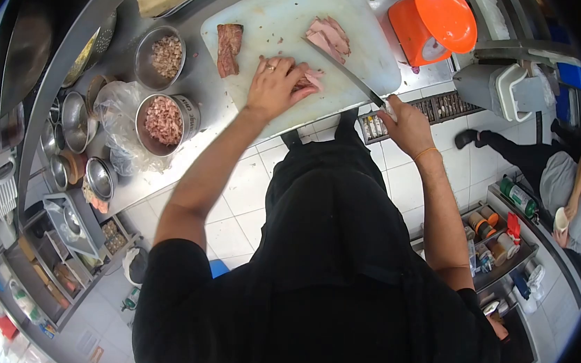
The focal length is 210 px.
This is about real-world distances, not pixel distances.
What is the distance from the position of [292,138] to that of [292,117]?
90.2 cm

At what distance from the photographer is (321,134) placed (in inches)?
53.57

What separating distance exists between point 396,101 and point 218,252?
1.897 m

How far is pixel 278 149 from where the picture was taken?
55.32 inches

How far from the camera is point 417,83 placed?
1.425 feet

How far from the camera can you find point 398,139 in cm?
37.5

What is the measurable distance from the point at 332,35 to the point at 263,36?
6.04 inches

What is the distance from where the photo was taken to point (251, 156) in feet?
4.743

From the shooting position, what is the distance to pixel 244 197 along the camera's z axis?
1.568 m

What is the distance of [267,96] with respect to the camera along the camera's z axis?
40.1cm

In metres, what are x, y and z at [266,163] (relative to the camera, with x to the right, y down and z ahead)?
(-0.162, -0.123, 1.451)

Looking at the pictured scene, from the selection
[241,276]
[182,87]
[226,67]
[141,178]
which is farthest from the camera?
[141,178]

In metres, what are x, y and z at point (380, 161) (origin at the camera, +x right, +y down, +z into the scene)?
(0.620, -0.143, 1.382)

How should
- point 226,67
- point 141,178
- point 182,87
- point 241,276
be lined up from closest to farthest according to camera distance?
point 241,276 → point 226,67 → point 182,87 → point 141,178

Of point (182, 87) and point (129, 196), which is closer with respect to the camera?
point (182, 87)

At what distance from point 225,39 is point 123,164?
1.561 ft

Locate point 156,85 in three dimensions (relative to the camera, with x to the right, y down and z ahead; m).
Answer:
(-0.387, -0.288, 0.492)

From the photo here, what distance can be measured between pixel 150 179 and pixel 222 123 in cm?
34.4

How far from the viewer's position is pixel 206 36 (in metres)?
0.396

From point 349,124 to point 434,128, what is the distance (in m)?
0.722

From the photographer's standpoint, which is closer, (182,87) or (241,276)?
(241,276)

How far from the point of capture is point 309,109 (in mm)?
466

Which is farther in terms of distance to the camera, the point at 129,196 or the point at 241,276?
the point at 129,196
